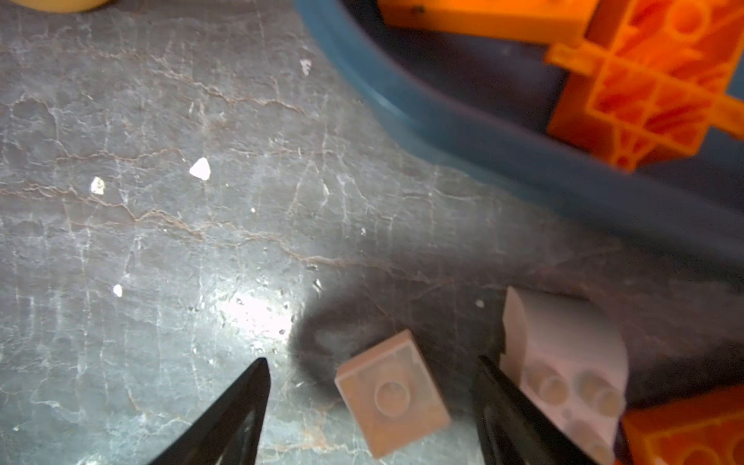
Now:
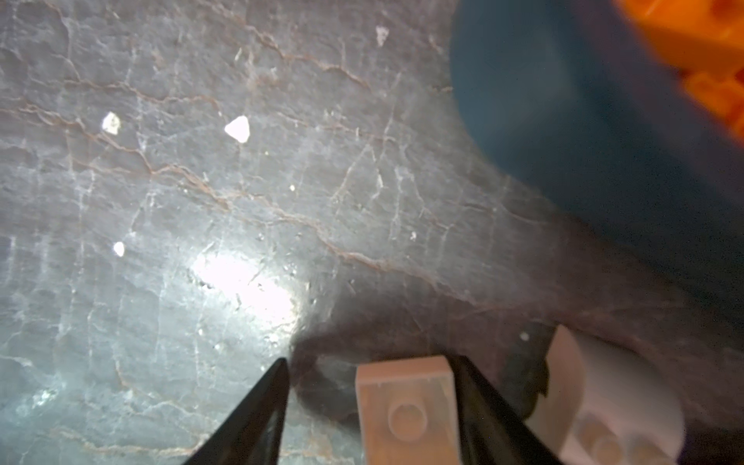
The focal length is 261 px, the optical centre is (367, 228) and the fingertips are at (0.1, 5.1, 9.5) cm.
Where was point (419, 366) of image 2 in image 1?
[387, 346]
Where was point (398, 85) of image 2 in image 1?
[327, 104]
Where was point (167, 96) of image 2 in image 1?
[139, 154]
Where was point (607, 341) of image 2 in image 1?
[556, 294]
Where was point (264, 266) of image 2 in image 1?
[240, 282]
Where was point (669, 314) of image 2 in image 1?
[610, 258]
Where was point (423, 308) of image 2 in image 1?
[383, 294]
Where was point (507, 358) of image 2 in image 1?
[467, 326]
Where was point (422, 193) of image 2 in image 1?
[364, 192]
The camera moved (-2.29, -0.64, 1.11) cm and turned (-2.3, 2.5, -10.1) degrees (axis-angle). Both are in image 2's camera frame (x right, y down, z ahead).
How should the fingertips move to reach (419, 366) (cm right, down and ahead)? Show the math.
In image 1: (387, 346)
Lens distortion: small
Corrected for the turn = (387, 346) rotated by (2.3, -2.5, 10.1) degrees = (356, 334)
Shift in x = 356 − 419 = -63 px
Pixels from centre = 356 − 367 = -11 px
Depth = (focal length × move right − pixels from centre × move ahead) ÷ shift = (261 × (-2.29) − (-11) × 1.11) ÷ (-63) = (-597.69 − (-12.21)) ÷ (-63) = -585.48 ÷ (-63) = 9.3 cm
Right of the camera ≈ 1.9 cm
Down from the camera ≈ 4.6 cm
Offset = (right, down, depth) − fingertips = (1.9, 4.6, 9.3) − (0.1, 5.1, 9.5) = (1.8, -0.5, -0.2) cm
Between the fingers? yes
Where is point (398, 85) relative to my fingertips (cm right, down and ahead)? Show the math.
In image 1: (327, 104)
Lens distortion: small
Corrected for the turn = (327, 104) rotated by (2.3, -2.5, 10.1) degrees = (338, 84)
Shift in x = 338 − 398 = -60 px
Pixels from centre = 338 − 367 = -29 px
Depth = (focal length × move right − pixels from centre × move ahead) ÷ shift = (261 × (-2.29) − (-29) × 1.11) ÷ (-60) = (-597.69 − (-32.19)) ÷ (-60) = -565.5 ÷ (-60) = 9.4 cm
Right of the camera ≈ 1.2 cm
Down from the camera ≈ -4.8 cm
Offset = (right, down, depth) − fingertips = (1.2, -4.8, 9.4) − (0.1, 5.1, 9.5) = (1.1, -9.9, -0.1) cm
Between the fingers? no
